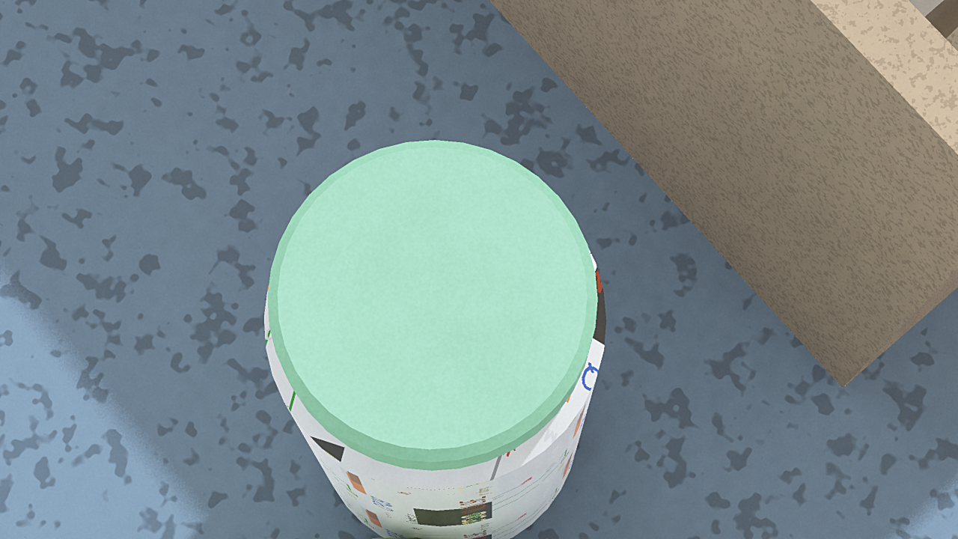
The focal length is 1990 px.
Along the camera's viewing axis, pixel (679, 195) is 20.1 inches out.
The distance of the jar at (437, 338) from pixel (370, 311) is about 0.5 inches.
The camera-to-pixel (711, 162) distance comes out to 18.4 inches.
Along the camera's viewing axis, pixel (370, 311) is 14.2 inches out.
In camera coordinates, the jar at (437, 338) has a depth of 14.1 inches.
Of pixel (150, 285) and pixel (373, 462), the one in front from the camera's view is pixel (373, 462).
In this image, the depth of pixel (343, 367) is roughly 14.1 inches.
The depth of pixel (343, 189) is 14.4 inches.
